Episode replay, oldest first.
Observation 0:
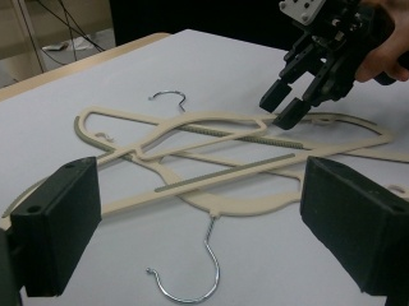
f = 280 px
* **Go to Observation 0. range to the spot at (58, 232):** 0.066m
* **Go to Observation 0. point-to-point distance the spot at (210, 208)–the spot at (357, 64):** 0.199m
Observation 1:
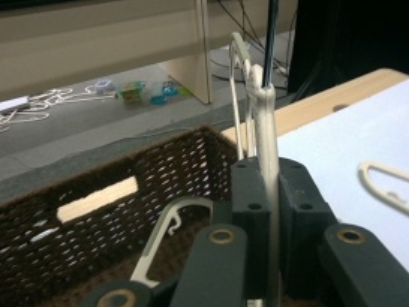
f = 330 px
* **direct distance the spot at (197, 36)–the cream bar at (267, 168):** 1.642m
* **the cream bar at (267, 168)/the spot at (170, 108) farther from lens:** the spot at (170, 108)
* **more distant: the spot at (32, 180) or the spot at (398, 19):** the spot at (32, 180)
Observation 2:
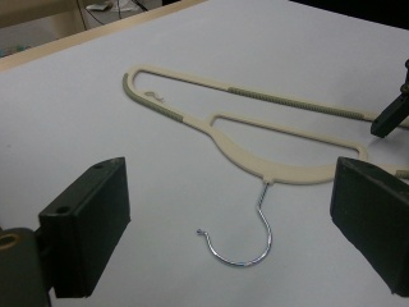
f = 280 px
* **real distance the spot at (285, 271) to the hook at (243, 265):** 0.028m
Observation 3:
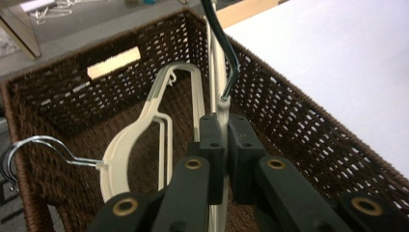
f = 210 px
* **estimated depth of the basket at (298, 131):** 0.242m
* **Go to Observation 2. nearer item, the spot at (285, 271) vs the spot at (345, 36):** the spot at (285, 271)
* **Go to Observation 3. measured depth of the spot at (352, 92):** 0.368m
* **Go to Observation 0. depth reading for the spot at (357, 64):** 0.281m
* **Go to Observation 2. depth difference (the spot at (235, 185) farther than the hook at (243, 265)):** 0.048m
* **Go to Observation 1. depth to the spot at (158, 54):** 1.596m
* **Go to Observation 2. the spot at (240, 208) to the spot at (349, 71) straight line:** 0.264m
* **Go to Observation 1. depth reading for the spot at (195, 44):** 1.652m
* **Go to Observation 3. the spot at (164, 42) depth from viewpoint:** 0.326m
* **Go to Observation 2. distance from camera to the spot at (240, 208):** 0.217m
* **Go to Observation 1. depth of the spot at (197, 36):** 1.631m
